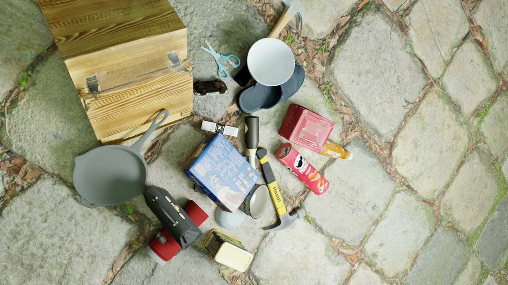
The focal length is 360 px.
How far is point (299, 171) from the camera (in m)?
1.250
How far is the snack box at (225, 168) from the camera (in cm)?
111.4
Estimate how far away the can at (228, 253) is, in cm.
119.0
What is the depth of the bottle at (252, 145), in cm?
118.8
